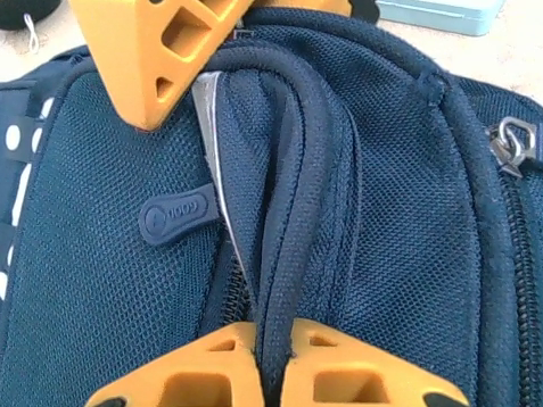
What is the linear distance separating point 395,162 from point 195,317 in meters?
0.060

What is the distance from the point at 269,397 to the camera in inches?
2.93

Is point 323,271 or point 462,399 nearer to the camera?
point 462,399

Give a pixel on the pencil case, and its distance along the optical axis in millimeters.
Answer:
(442, 6), 298 millimeters

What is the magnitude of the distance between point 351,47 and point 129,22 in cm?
5.1

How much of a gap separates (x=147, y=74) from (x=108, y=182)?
0.034 meters

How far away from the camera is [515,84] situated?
0.906 ft

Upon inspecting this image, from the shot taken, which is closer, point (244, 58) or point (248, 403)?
point (248, 403)

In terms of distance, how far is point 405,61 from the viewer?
10.4cm

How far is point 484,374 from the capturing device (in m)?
0.091

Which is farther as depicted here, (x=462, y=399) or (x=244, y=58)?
(x=244, y=58)

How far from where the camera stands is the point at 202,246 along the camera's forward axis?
4.23 inches

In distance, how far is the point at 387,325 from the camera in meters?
0.097

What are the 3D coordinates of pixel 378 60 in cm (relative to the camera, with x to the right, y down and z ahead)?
(2.5, -3.4, 10.5)

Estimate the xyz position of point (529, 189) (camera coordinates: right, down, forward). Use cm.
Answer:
(6.3, -0.4, 10.9)

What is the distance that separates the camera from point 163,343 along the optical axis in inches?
4.13

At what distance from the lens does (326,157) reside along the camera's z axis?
3.54 inches

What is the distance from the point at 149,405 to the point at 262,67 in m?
0.073
